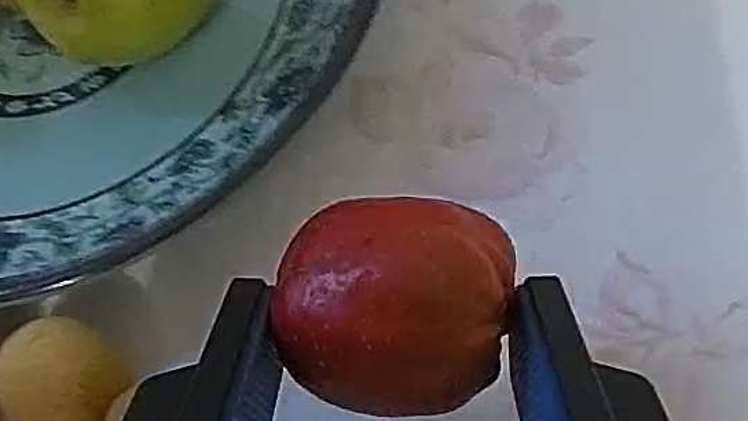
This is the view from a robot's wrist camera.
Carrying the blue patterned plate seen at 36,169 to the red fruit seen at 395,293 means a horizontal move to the right in the frame.
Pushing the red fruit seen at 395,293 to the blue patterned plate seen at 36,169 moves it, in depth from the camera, farther
